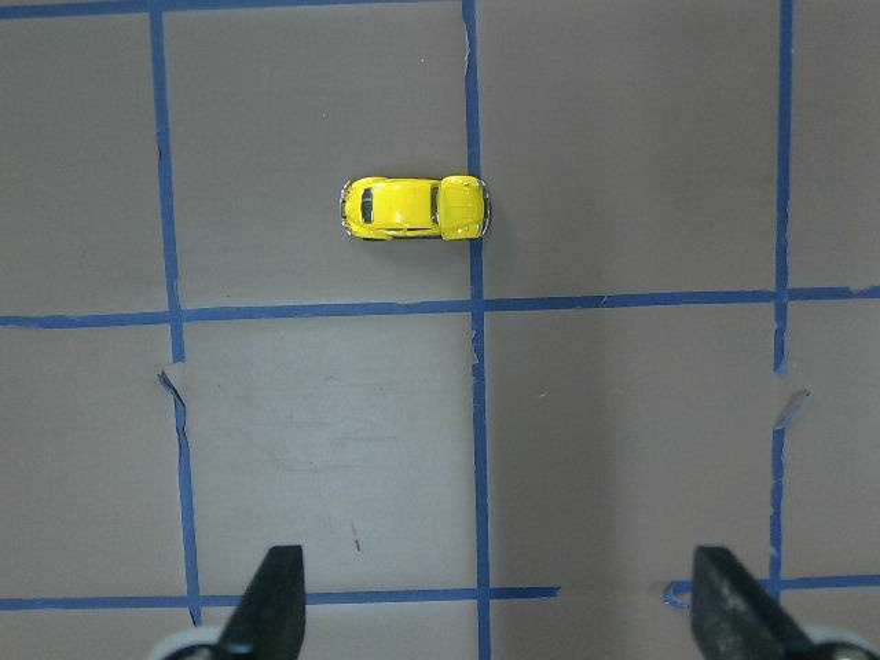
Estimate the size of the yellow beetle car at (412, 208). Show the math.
True size ≈ 11.4 cm
Edge pixels: (340, 210), (490, 206)
Size in the image = √((490 - 340)² + (210 - 206)²) = 150 px
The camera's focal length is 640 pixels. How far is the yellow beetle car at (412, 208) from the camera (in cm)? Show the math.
Distance from the camera = focal length · true size / size in the image = 640 · 11.4 / 150 = 48.6 cm
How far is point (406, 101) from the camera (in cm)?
49.6
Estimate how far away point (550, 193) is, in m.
0.502
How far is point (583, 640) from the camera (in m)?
0.534
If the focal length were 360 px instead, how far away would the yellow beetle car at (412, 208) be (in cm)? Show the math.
Distance from the camera = focal length · true size / size in the image = 360 · 11.4 / 150 = 27.4 cm
